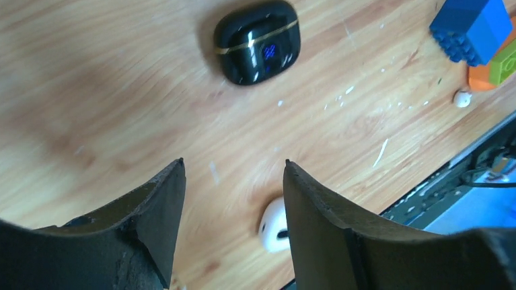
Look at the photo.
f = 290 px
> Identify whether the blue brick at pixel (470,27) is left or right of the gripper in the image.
Right
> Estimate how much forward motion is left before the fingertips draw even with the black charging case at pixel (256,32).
5.9 cm
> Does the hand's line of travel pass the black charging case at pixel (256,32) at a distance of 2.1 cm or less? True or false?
False
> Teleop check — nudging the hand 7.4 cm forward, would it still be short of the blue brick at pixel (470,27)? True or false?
True
